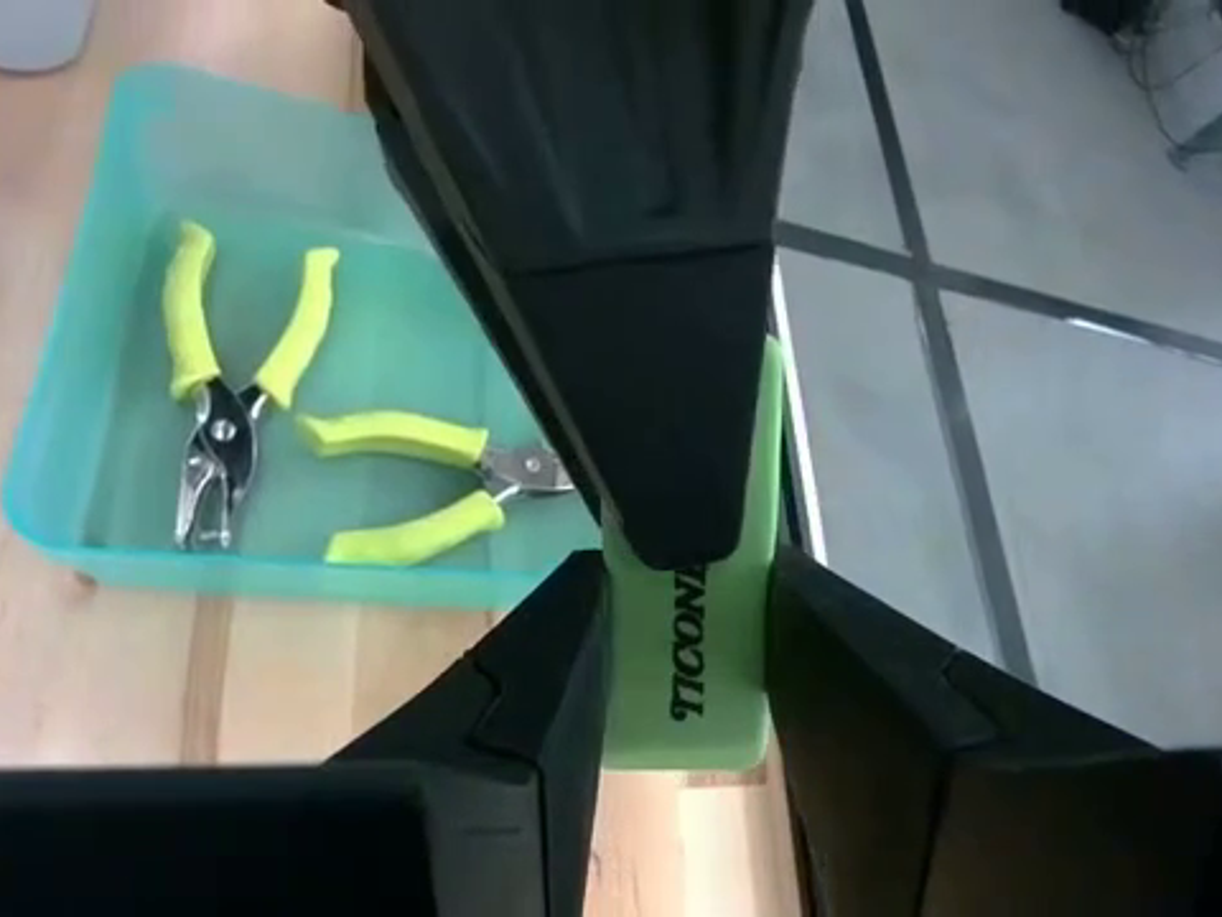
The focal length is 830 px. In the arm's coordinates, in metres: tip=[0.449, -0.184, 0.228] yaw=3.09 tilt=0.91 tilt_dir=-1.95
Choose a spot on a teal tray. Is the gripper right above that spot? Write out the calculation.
Teal tray: at (67, 434)
Spot straight below the gripper: (698, 594)
Offset right in the picture ~ -0.127 m
Offset up in the picture ~ 0.097 m
Picture right, in the arm's axes = (cos(yaw), sin(yaw)) = (cos(3.09), sin(3.09)) = (-0.999, 0.052)
Picture up, in the arm's axes = (-sin(yaw), cos(yaw)) = (-0.052, -0.999)
Move = offset right * picture right + offset up * picture up = -0.127 * (-0.999, 0.052) + 0.097 * (-0.052, -0.999) = (0.122, -0.104) m
Target = tip + move = (0.449, -0.184) + (0.122, -0.104) = (0.571, -0.288) m
Distance to move = sqrt(0.122**2 + (-0.104)**2) = 0.160 m
Lined up (within 0.02 m)? 0.160 >= 0.02, so no
